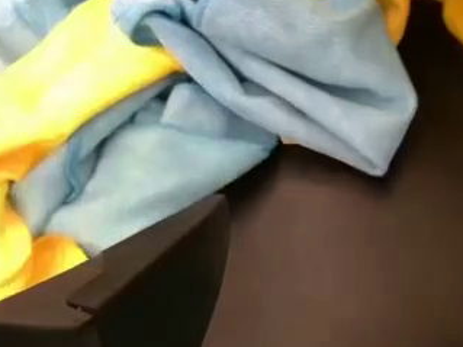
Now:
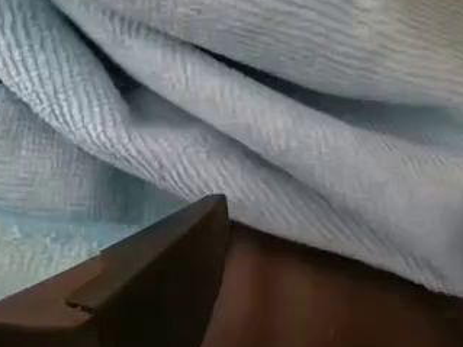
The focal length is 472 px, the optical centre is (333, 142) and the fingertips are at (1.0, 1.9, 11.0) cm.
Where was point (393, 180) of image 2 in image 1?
[351, 121]
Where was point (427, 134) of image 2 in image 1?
[364, 100]
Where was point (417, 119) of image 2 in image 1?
[360, 94]
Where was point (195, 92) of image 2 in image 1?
[270, 81]
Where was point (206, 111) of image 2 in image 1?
[275, 89]
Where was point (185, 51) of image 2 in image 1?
[268, 65]
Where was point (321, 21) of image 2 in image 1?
[320, 53]
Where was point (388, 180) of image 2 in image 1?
[348, 121]
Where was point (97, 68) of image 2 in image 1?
[231, 73]
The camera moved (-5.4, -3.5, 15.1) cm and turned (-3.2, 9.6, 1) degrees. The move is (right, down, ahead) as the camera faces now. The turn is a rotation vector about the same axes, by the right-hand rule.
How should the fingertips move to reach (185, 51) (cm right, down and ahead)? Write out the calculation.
Same point in image 1: (268, 65)
Lens distortion: too large to triangulate
Depth by eye ≈ 10.1 cm
Right of the camera = (x - centre x) * depth / focal length = (185 - 333) * 10.1 / 472 = -3.2 cm
Down from the camera = (y - centre y) * depth / focal length = (51 - 142) * 10.1 / 472 = -1.9 cm
Offset = (right, down, depth) - fingertips = (-3.2, -1.9, 10.1) - (1.0, 1.9, 11.0) = (-4.2, -3.8, -0.9) cm
Between the fingers? no
